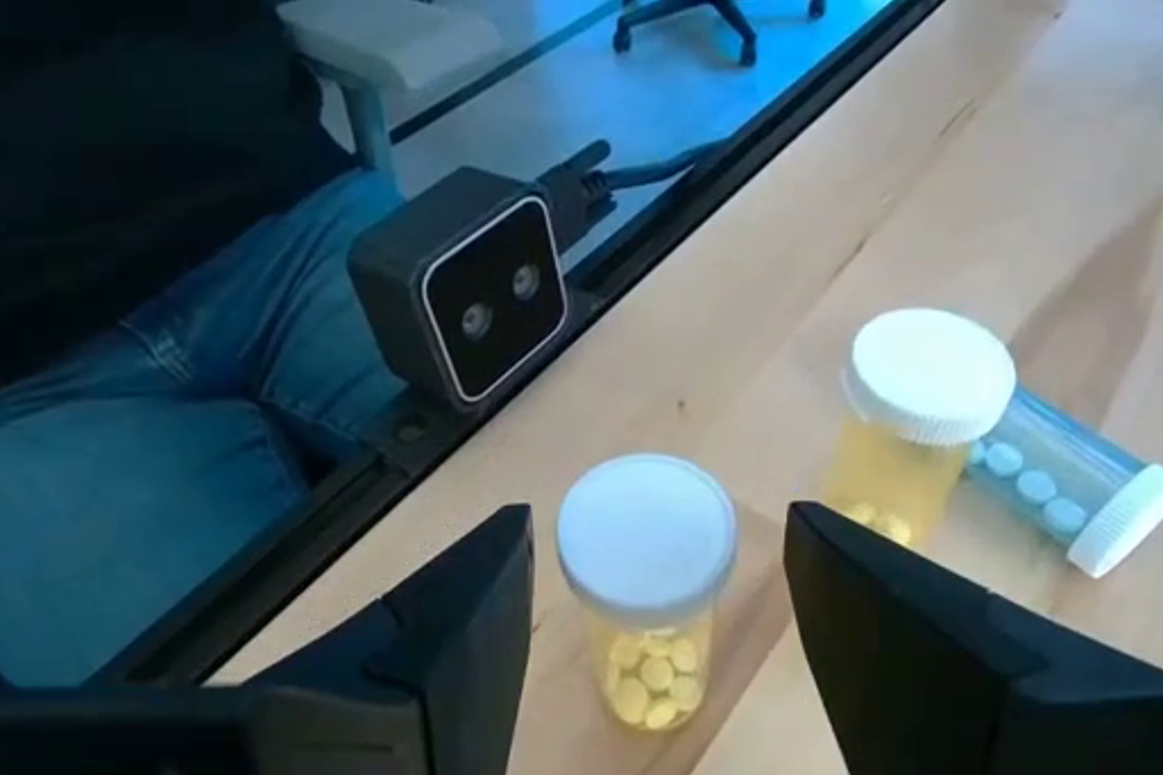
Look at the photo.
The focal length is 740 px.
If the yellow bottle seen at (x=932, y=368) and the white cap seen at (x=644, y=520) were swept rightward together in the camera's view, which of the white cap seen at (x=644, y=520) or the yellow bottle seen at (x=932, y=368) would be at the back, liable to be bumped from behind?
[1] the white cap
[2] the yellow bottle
1

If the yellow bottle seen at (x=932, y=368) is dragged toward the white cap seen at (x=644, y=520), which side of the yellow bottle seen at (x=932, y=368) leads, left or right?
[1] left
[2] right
1

